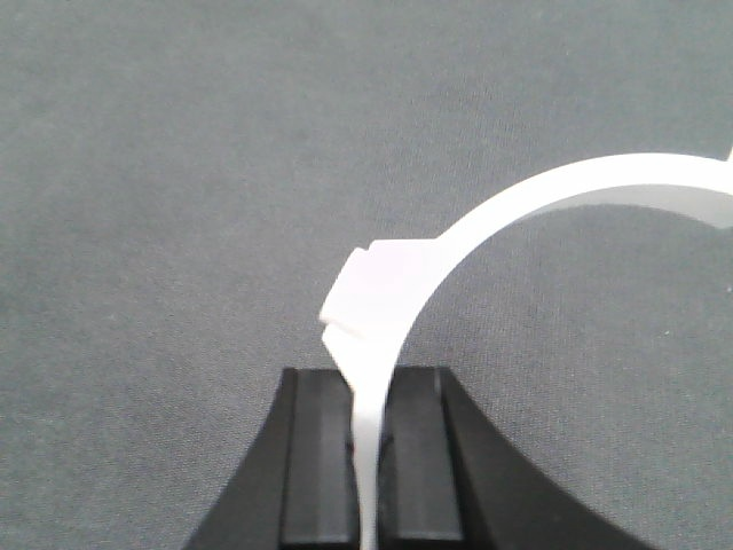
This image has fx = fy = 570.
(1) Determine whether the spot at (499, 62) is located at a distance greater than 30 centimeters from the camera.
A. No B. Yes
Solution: B
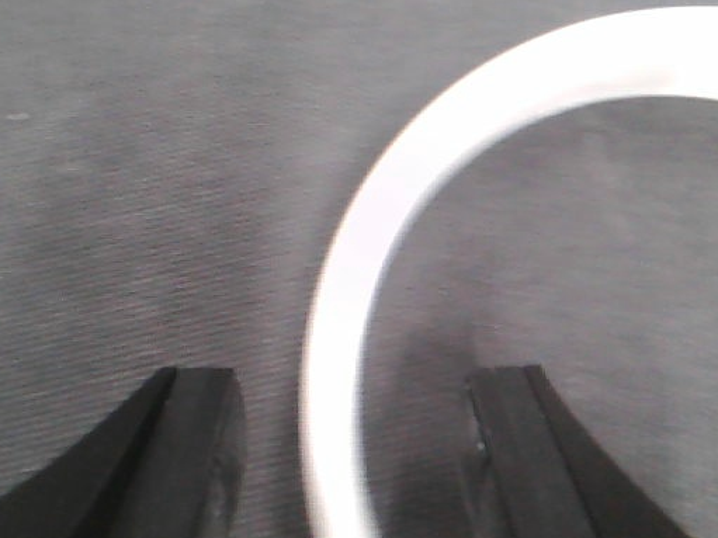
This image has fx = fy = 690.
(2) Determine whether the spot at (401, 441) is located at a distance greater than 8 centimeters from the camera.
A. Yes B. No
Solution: A
